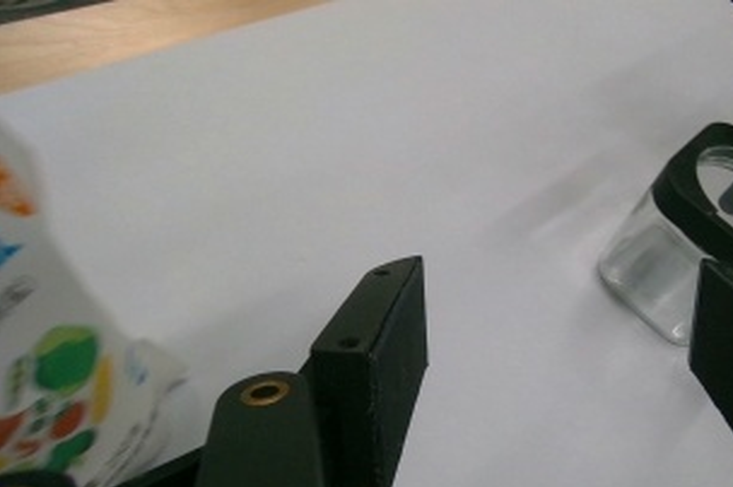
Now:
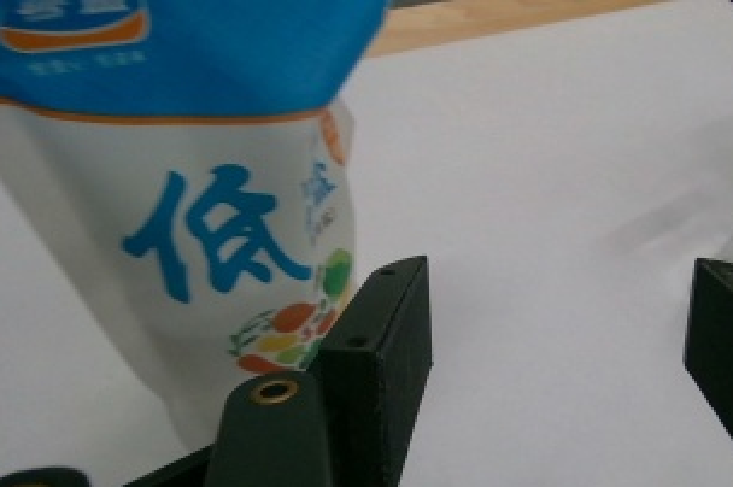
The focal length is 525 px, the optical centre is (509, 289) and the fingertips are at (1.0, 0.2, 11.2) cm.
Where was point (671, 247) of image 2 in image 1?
[573, 225]
